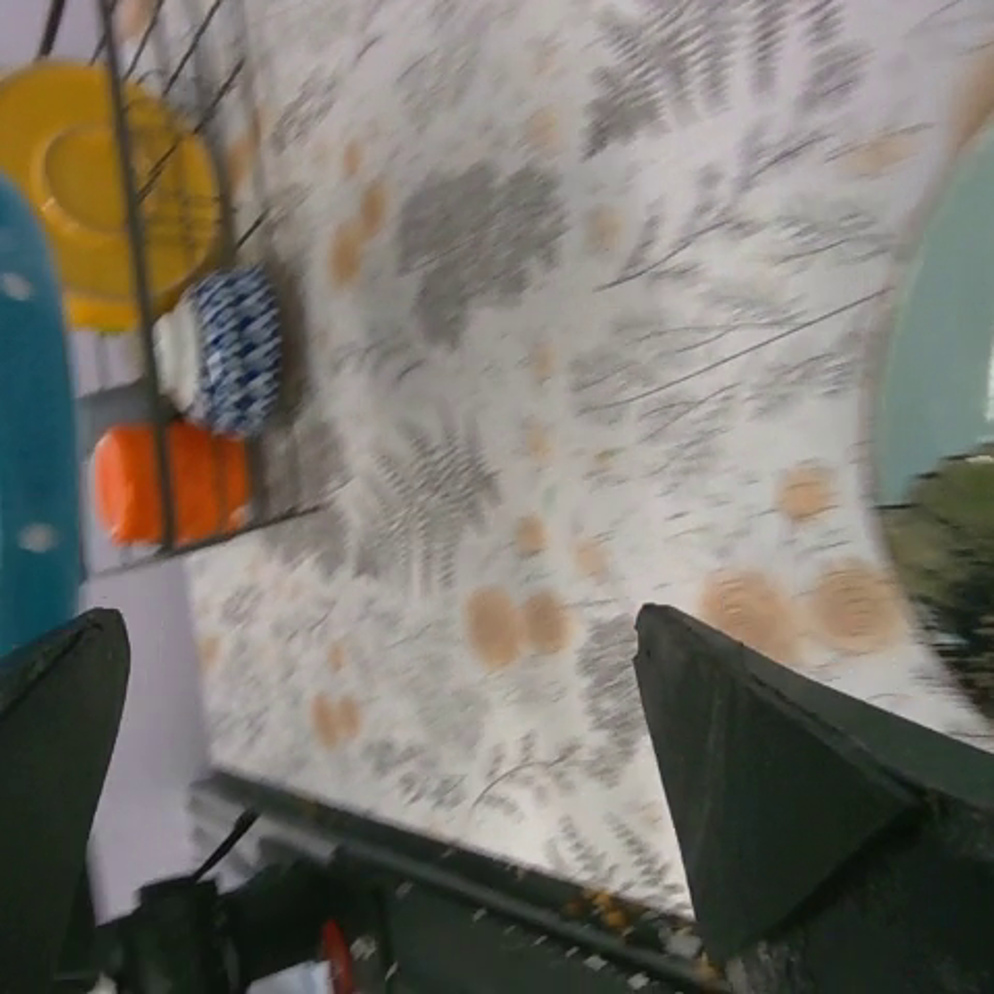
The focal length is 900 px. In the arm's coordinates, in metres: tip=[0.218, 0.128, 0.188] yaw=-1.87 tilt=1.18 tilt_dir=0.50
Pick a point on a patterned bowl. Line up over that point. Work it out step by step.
Patterned bowl: at (214, 342)
Going straight down, the gripper lands at: (938, 518)
Gap right in the picture: about -0.415 m
Gap up in the picture: about 0.049 m
Picture right, in the arm's axes = (cos(yaw), sin(yaw)) = (cos(-1.87), sin(-1.87)) = (-0.295, -0.956)
Picture up, in the arm's axes = (-sin(yaw), cos(yaw)) = (0.956, -0.295)
Move = gap right * picture right + gap up * picture up = -0.415 * (-0.295, -0.956) + 0.049 * (0.956, -0.295) = (0.169, 0.382) m
New position = tip + move = (0.218, 0.128) + (0.169, 0.382) = (0.387, 0.510) m
Length of the move = sqrt(0.169^2 + 0.382^2) = 0.418 m
Already lined up (within 0.02 m)? 0.418 >= 0.02, so no
